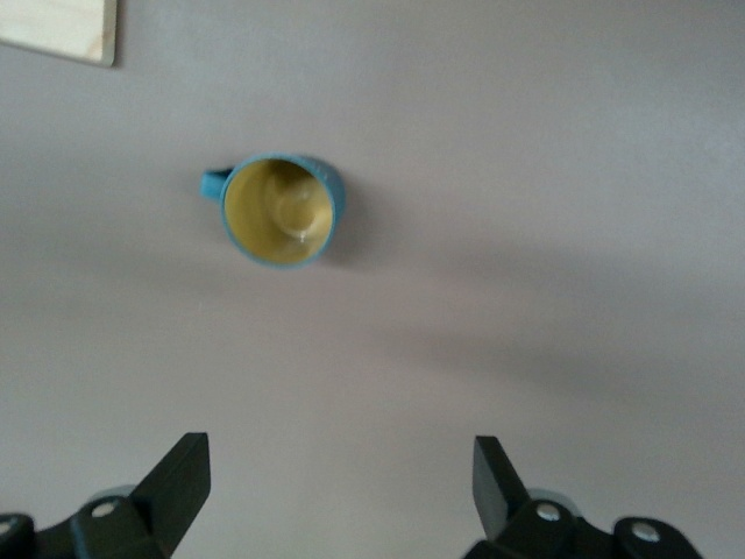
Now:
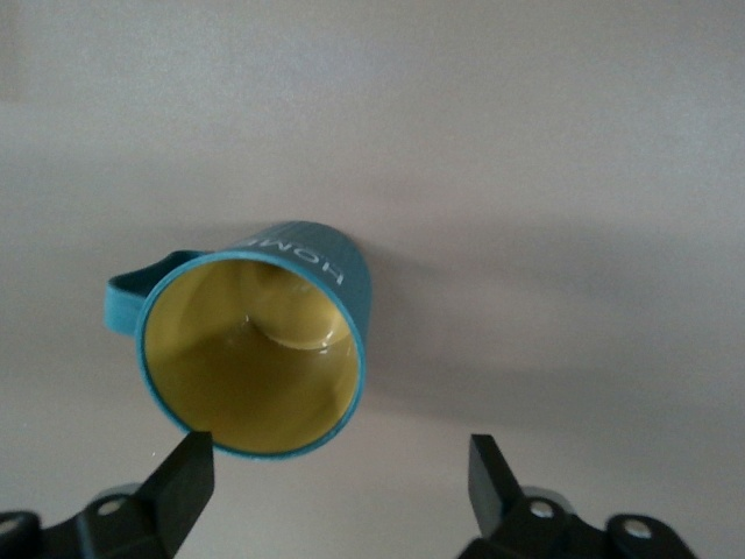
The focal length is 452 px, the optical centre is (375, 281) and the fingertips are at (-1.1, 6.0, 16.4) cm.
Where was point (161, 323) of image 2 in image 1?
[232, 192]
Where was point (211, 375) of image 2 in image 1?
[249, 230]
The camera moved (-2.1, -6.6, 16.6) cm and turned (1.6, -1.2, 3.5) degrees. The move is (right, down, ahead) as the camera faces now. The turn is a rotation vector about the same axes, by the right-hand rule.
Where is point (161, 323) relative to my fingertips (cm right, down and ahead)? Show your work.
Same point in image 1: (232, 192)
Lens distortion: small
With the camera's turn undone = (232, 192) rotated by (-1.6, 1.2, -3.5) degrees = (238, 214)
Parallax in y = 214 - 323 = -109 px
Pixels from centre = 214 - 281 = -67 px
Depth = (focal length * move down - pixels from centre * move ahead) / parallax = (452 * (-6.6) - (-67) * 16.6) / (-109) = (-2983.2 - (-1112.2)) / (-109) = -1871 / (-109) = 17.2 cm
Right of the camera = (x - centre x) * depth / focal length = (161 - 375) * 17.2 / 452 = -8.1 cm
Down from the camera = (y - centre y) * depth / focal length = (323 - 281) * 17.2 / 452 = 1.6 cm
From the fingertips = (right, down, depth) - fingertips = (-8.1, 1.6, 17.2) - (-1.1, 6.0, 16.4) = (-7.0, -4.4, 0.8) cm
Between the fingers? no
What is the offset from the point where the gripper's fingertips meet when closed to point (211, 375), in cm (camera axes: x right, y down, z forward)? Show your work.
Same point in image 1: (249, 230)
Lens distortion: small
With the camera's turn undone = (249, 230) rotated by (-1.6, 1.2, -3.5) degrees = (257, 250)
Parallax in y = 250 - 375 = -125 px
Pixels from centre = 250 - 281 = -31 px
Depth = (focal length * move down - pixels from centre * move ahead) / parallax = (452 * (-6.6) - (-31) * 16.6) / (-125) = (-2983.2 - (-514.6)) / (-125) = -2468.6 / (-125) = 19.7 cm
Right of the camera = (x - centre x) * depth / focal length = (211 - 375) * 19.7 / 452 = -7.1 cm
Down from the camera = (y - centre y) * depth / focal length = (375 - 281) * 19.7 / 452 = 4.1 cm
From the fingertips = (right, down, depth) - fingertips = (-7.1, 4.1, 19.7) - (-1.1, 6.0, 16.4) = (-6.0, -1.9, 3.3) cm
Between the fingers? no
